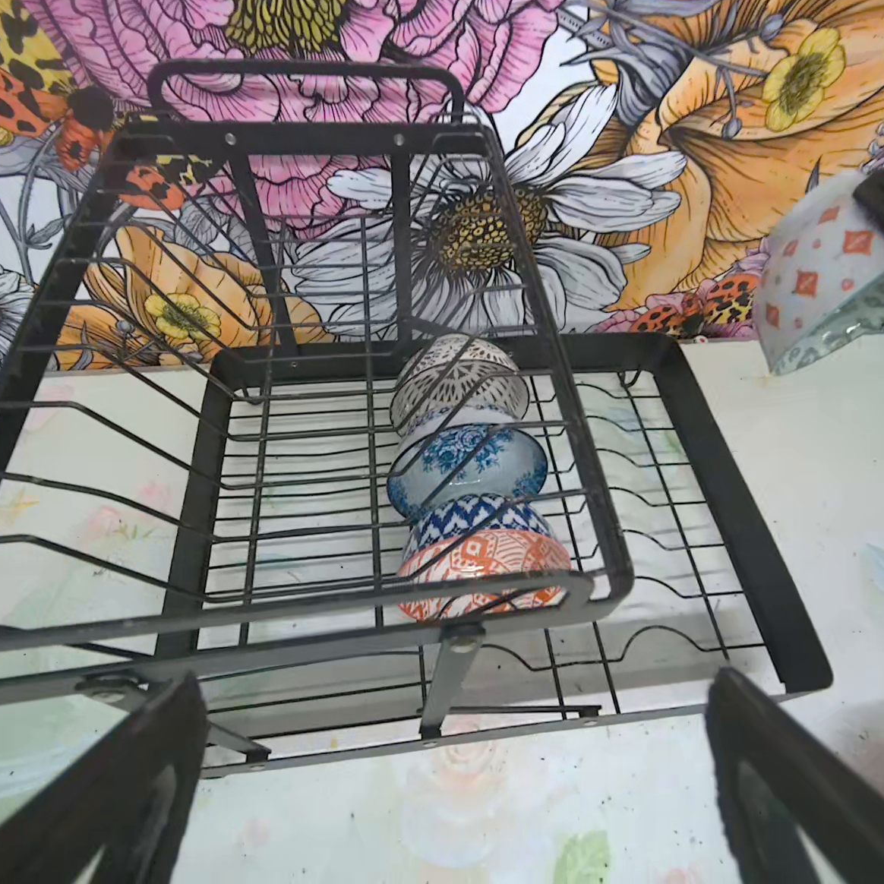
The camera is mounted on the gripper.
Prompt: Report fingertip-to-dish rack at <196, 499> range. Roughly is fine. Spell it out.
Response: Three hundred twenty-eight millimetres.

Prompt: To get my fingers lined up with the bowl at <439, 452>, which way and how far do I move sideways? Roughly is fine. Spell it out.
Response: Left nine millimetres.

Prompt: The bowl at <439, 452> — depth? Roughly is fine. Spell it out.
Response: Three hundred fifty millimetres.

